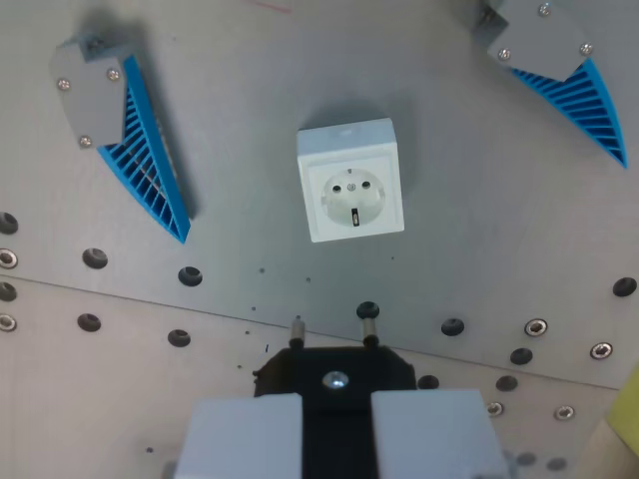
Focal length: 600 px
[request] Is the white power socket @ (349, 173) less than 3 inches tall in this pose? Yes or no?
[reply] Yes
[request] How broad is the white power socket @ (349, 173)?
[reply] 2.3 inches
